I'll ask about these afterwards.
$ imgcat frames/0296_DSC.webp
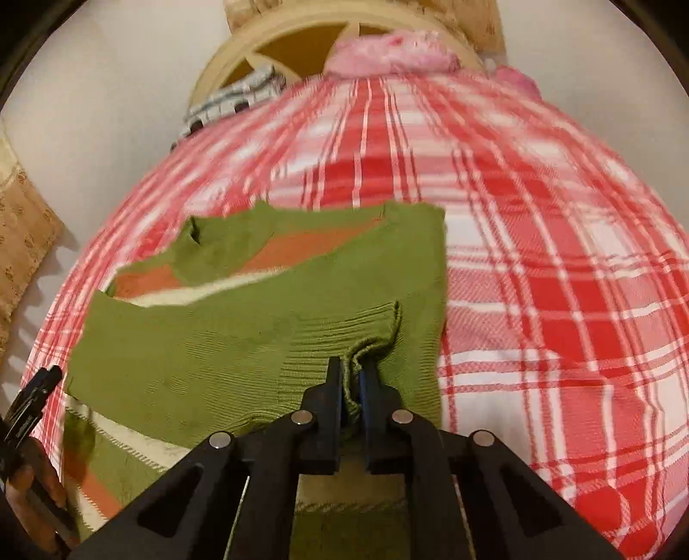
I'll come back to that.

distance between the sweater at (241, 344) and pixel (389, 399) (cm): 11.4
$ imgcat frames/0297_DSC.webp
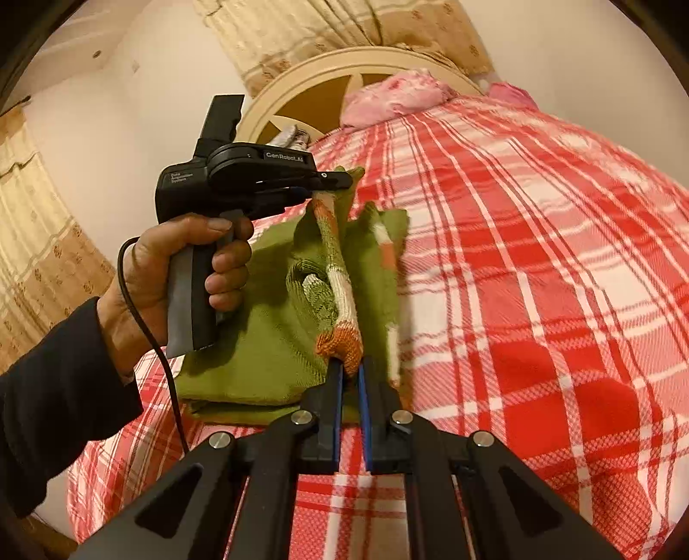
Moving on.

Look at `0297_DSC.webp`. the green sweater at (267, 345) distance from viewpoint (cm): 17.8
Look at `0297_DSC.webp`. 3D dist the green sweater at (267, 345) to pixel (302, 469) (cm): 12.2
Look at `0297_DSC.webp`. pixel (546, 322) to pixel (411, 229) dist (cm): 19.1
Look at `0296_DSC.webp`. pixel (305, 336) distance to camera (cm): 15.6
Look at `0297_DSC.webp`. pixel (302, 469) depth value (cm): 6.5
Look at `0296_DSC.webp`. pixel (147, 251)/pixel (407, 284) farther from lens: pixel (147, 251)
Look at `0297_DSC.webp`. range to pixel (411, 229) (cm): 29.0
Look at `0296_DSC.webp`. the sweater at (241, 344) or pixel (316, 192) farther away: pixel (316, 192)
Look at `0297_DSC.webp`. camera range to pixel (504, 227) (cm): 22.2
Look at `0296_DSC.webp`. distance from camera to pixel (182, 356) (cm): 17.2
